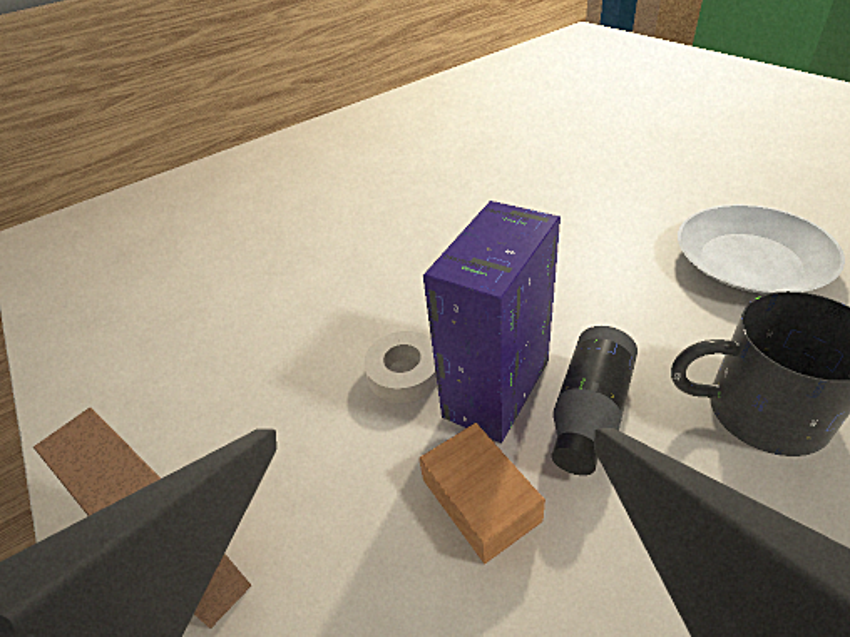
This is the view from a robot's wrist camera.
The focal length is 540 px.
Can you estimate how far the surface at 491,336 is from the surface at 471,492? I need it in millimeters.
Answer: 102
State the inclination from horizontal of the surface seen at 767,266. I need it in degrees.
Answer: 0
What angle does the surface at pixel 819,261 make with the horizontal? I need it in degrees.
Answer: 37
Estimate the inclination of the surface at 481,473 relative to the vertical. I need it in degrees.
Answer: 90
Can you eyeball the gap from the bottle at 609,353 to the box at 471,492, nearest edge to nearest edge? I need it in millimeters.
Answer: 28
